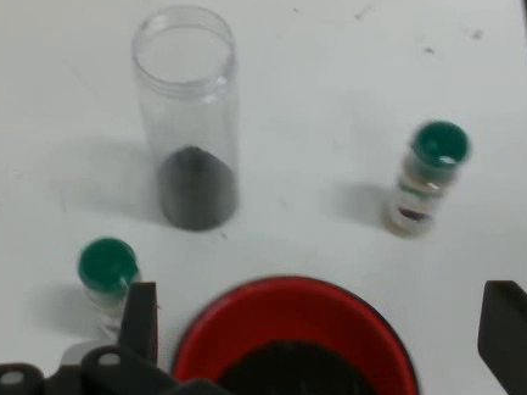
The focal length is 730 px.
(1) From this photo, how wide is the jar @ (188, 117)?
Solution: Probably around 2.3 in.
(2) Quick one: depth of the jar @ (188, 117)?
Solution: 17.4 in, roughly.
